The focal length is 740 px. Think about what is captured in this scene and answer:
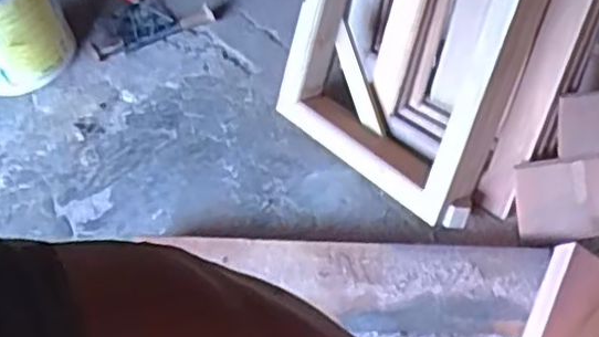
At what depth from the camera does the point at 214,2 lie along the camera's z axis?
204.3 cm

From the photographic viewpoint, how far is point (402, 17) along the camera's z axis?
1630mm

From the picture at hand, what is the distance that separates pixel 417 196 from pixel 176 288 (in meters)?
1.243

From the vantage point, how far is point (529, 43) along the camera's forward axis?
4.350 ft

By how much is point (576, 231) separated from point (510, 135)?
23.0 centimetres

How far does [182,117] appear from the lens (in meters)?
1.806

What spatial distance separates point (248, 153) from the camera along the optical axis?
1.732m

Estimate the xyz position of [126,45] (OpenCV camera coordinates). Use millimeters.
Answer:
(-438, -316, 1939)

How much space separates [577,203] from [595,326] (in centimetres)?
31.0

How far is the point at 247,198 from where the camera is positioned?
1664 millimetres

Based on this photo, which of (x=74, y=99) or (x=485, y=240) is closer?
(x=485, y=240)

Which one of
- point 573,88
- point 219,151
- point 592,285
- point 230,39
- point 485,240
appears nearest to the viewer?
point 592,285

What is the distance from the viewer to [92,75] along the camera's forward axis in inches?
75.46

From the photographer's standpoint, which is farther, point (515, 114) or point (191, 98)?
point (191, 98)

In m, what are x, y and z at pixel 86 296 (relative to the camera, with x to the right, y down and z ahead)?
(-0.081, 0.049, 0.305)

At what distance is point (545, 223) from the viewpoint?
1.463 meters

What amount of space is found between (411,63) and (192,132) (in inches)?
21.25

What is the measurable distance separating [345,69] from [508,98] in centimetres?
52.5

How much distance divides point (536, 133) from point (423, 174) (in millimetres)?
256

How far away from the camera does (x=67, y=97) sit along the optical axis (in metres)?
1.897

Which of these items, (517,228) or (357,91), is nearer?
(517,228)

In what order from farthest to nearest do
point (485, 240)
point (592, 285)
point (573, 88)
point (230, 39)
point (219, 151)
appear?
point (230, 39) → point (219, 151) → point (485, 240) → point (573, 88) → point (592, 285)

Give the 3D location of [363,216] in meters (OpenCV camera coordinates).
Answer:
(0.136, 0.099, 1.582)
